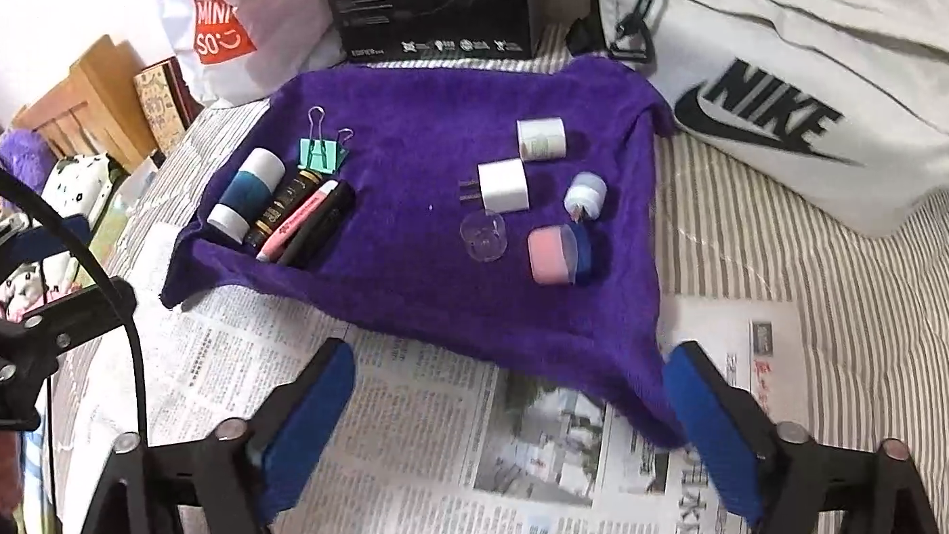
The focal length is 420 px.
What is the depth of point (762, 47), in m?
0.211
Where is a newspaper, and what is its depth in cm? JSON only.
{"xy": [475, 503], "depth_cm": 17.5}
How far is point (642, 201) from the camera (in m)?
0.233
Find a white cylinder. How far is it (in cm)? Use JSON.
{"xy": [542, 139], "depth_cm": 27.9}
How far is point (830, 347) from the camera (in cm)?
19.7
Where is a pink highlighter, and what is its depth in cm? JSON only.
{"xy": [271, 249], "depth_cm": 25.7}
